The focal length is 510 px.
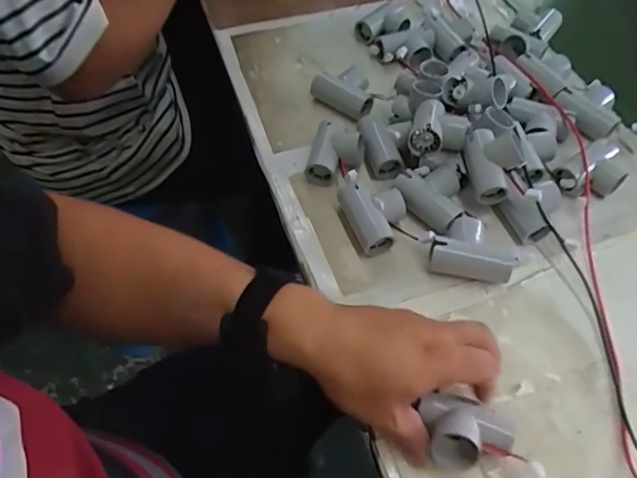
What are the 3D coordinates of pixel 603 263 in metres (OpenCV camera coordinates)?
(0.285, 0.025, 0.513)

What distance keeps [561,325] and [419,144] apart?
0.741 feet

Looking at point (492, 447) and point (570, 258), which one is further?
point (570, 258)

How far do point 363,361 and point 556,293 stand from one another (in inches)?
9.80

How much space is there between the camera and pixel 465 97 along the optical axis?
1.904 feet

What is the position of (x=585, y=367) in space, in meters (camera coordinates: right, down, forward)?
(0.233, 0.112, 0.448)

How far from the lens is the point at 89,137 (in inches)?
29.53

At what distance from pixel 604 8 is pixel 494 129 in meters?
0.98

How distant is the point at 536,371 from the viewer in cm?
44.7

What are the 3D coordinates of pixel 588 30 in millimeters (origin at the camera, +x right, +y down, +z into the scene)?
(680, -524, 1293)

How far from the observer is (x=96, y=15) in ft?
1.94

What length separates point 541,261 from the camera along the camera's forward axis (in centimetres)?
51.3

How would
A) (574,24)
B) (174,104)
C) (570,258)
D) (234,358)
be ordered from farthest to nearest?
(574,24)
(174,104)
(570,258)
(234,358)

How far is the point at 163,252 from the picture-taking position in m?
0.39

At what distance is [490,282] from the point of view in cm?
49.2

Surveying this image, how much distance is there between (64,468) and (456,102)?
0.51m

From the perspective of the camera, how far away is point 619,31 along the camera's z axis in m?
1.27

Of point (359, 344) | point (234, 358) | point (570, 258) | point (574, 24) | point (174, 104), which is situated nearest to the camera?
point (359, 344)

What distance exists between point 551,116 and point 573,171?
3.30 inches

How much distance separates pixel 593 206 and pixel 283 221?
0.34 meters

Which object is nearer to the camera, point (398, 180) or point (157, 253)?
point (157, 253)

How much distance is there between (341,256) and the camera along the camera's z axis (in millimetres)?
531
